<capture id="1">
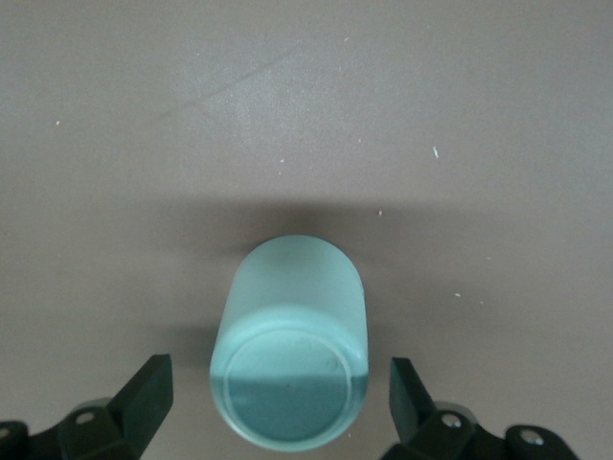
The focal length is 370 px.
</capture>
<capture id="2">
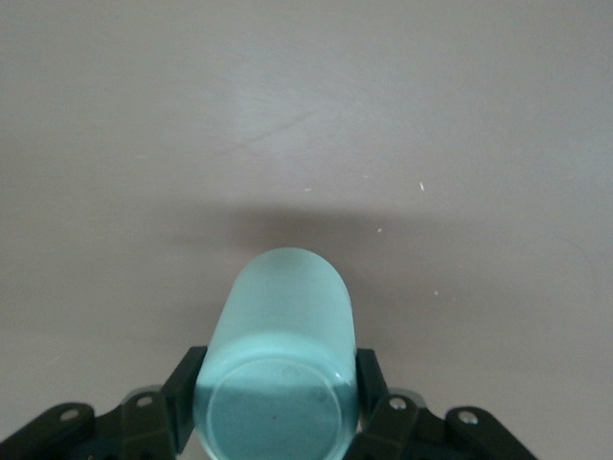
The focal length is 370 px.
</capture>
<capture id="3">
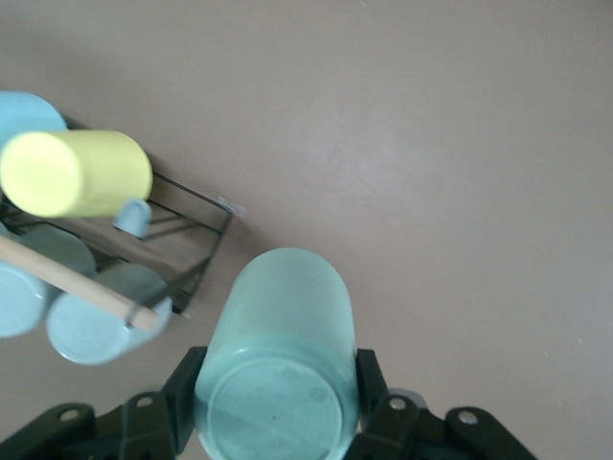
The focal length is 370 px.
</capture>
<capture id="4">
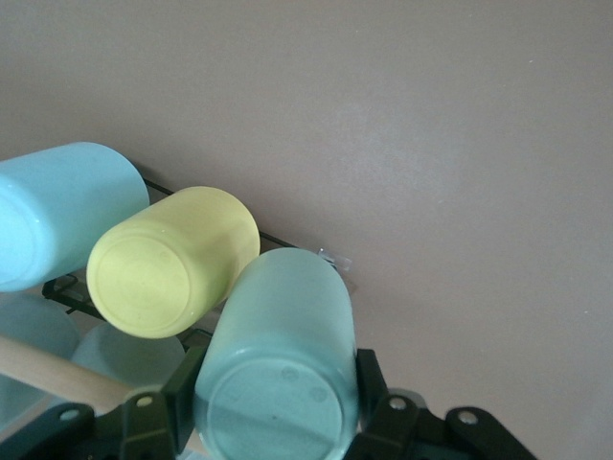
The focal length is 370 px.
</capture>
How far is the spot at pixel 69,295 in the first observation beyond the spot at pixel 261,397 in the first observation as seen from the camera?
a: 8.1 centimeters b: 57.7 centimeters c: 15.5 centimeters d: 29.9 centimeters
a

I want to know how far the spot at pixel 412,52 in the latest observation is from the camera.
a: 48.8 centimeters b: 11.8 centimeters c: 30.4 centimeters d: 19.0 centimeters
c

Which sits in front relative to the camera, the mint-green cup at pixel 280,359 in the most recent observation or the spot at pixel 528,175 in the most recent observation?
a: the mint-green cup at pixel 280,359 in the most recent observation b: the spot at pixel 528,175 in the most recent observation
a

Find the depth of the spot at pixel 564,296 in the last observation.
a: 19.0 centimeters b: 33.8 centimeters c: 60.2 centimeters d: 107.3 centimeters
b

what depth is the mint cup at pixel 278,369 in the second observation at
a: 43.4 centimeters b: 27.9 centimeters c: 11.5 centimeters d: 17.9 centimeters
c

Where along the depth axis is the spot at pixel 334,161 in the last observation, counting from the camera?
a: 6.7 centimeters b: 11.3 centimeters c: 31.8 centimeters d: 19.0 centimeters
c

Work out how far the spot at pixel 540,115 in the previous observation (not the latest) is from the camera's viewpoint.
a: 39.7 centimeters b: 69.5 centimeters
a

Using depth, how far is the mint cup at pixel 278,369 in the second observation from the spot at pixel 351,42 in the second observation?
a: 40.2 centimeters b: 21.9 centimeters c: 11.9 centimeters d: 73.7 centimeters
b

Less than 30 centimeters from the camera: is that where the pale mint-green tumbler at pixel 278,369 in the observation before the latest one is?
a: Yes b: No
a

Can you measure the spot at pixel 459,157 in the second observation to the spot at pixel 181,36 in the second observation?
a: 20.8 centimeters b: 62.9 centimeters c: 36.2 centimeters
a

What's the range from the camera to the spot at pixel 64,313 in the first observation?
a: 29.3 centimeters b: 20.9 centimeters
b

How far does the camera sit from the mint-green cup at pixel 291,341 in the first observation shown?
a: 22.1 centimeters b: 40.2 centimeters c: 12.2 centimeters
c

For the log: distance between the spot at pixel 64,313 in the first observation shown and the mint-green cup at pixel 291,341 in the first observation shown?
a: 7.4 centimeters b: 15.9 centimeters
b

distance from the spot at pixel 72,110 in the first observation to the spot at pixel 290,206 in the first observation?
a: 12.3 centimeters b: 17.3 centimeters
a

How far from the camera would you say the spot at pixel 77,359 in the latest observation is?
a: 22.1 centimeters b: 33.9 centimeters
a

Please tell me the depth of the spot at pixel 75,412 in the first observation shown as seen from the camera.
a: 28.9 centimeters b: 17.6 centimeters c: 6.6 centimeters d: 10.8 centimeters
d

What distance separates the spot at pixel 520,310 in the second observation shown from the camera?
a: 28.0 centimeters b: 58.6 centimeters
a

